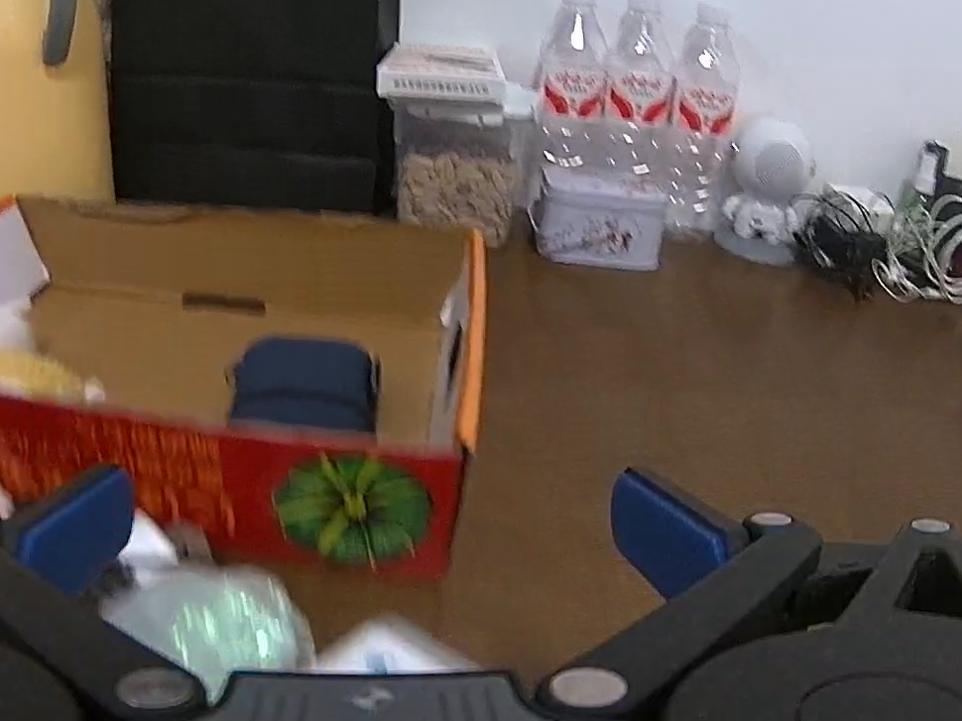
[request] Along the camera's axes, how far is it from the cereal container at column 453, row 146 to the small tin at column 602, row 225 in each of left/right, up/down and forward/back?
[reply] 12.3 cm to the right, then 6.5 cm down, then 0.8 cm back.
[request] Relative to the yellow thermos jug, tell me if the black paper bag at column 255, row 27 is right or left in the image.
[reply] Right.
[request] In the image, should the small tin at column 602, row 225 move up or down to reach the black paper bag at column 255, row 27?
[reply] Up.
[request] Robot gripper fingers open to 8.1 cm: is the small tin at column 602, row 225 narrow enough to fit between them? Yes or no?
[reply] No.
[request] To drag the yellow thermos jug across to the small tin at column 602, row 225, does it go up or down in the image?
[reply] Down.
